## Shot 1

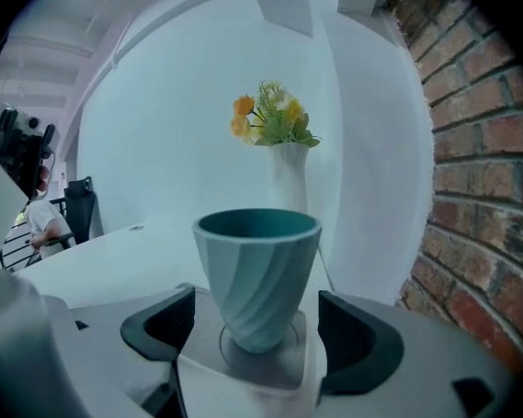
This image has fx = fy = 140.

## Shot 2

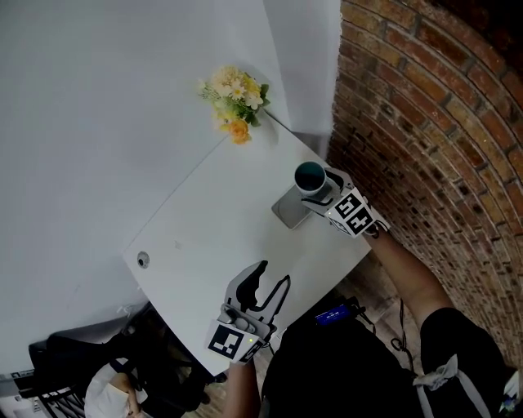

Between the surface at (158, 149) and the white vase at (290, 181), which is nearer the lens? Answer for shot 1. The white vase at (290, 181).
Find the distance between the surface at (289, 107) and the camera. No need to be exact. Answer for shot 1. 211 millimetres.
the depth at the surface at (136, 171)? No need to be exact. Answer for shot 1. 523 millimetres.
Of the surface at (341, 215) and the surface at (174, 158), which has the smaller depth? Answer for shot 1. The surface at (341, 215).
